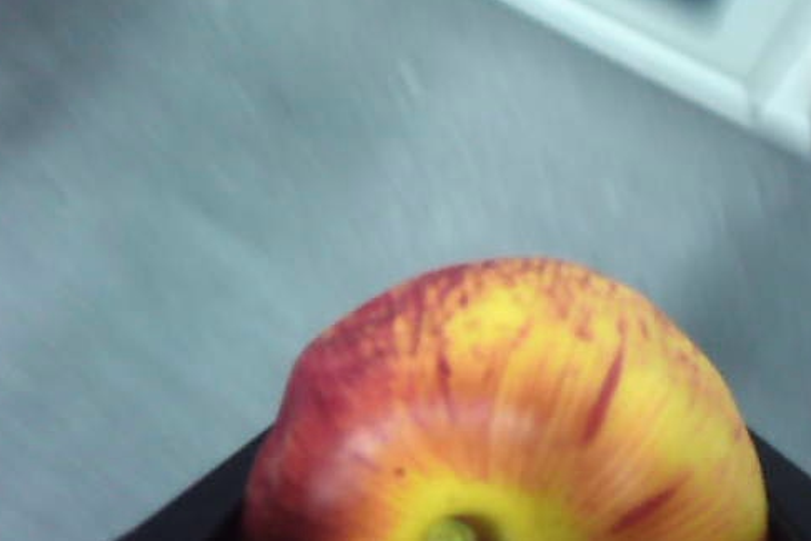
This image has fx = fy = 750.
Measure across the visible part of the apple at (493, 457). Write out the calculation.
Actual size ≈ 5.7 cm
Edges: (257, 457), (756, 457)
Size in pixels = 756 - 257 = 499 px
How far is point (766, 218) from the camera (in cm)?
38.4
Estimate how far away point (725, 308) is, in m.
0.37
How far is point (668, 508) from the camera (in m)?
0.08
